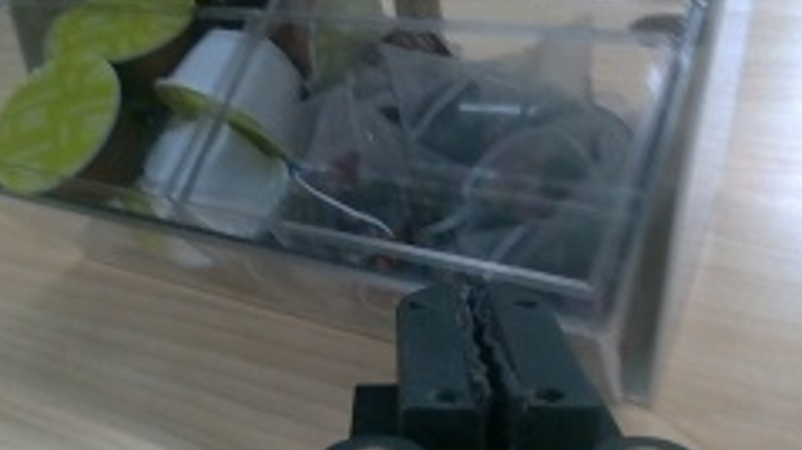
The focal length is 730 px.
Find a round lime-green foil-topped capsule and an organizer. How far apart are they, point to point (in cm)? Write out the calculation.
Round lime-green foil-topped capsule: pixel (58, 115), depth ≈ 23.9 cm
Organizer: pixel (350, 102), depth ≈ 24.4 cm
Gap in the image plane ≈ 9.6 cm
Depth gap = 24.4 − 23.9 = 0.5 cm
Straight-line distance = √(gap in the image plane² + depth gap²) = √(9.6² + 0.5²) = 9.6 cm
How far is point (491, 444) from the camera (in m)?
0.086
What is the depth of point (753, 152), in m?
0.326
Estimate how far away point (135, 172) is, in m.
0.251
